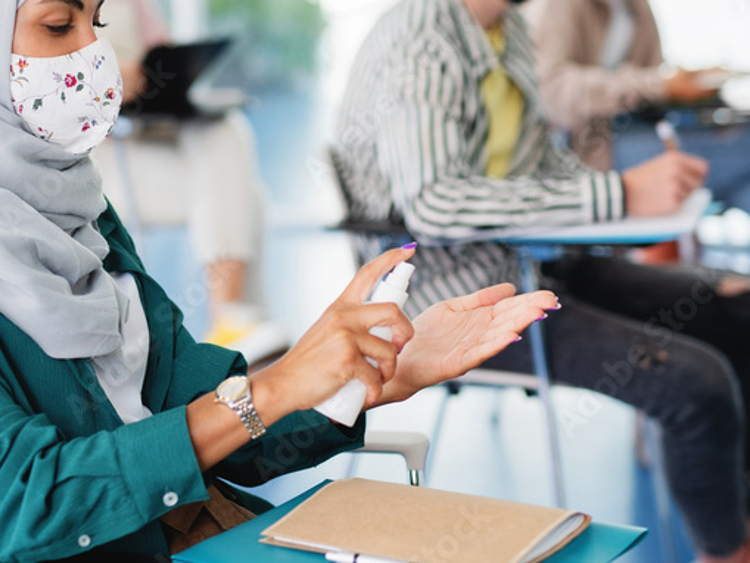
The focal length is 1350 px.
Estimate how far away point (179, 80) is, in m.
3.744
